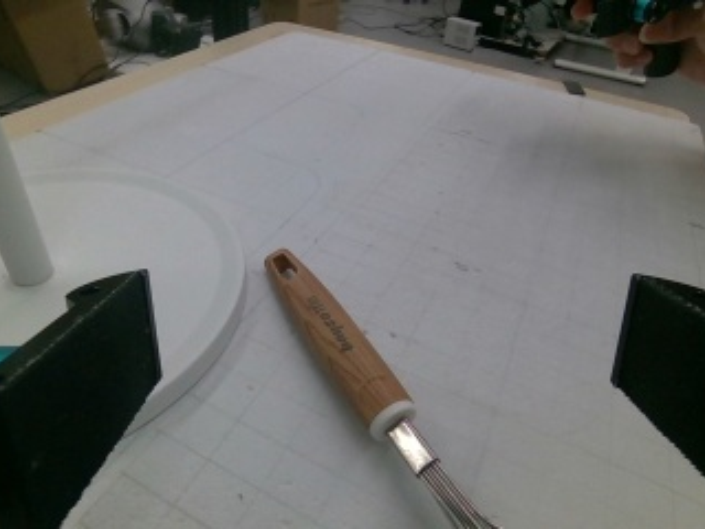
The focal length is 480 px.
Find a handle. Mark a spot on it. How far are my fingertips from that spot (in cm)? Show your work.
Where the fingertips would meet: at (378, 296), depth ≈ 11.4 cm
Handle: at (355, 366), depth ≈ 19.6 cm
Ahead = object depth − fingertip depth = 19.6 − 11.4 = 8.2 cm
Right of the fingertips ≈ -0.2 cm
Down from the fingertips ≈ 3.4 cm
Total distance = √(ahead² + right² + down²) = √(8.2² + (-0.2)² + 3.4²) = 8.9 cm
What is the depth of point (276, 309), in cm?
24.7
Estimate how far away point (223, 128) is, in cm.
40.5
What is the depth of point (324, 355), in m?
0.207
